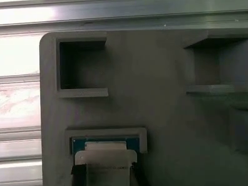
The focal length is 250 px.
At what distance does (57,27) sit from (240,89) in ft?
0.435

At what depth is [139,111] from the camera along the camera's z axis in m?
0.189

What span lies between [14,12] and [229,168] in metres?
0.203

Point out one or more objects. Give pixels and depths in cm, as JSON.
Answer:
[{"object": "cpu", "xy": [106, 176], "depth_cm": 17.0}]

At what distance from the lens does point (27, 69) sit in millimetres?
183

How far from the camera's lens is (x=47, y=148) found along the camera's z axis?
18.0 centimetres

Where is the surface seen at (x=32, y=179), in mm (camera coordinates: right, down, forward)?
(-69, 66, 186)

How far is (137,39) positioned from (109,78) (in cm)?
3.6

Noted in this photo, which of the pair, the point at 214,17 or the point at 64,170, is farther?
the point at 214,17

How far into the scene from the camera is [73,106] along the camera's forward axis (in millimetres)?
182

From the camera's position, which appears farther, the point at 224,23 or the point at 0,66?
the point at 224,23

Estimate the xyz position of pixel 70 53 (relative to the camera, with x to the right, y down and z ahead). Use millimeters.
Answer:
(-39, -29, 176)

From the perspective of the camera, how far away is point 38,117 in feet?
0.607

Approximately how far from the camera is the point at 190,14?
200mm

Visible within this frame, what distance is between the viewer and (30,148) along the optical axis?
185mm

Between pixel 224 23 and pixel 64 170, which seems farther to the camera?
pixel 224 23

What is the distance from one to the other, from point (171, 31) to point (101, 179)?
118 millimetres

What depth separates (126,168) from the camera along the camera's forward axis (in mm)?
171
